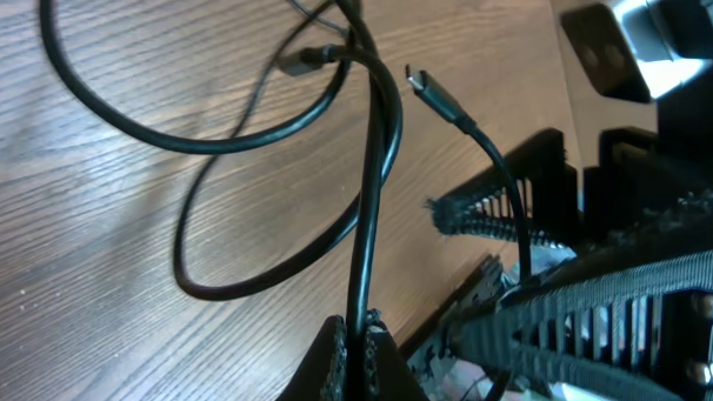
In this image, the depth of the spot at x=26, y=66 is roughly 0.265 metres.
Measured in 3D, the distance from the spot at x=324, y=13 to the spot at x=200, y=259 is 0.287 metres.
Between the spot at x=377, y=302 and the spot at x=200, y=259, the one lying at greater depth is the spot at x=377, y=302.
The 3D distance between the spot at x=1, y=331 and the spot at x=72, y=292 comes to 0.043 metres.
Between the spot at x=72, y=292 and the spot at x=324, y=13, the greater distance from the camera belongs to the spot at x=324, y=13.
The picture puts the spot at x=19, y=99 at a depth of 0.263 metres.
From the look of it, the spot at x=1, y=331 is 0.259 metres from the camera.
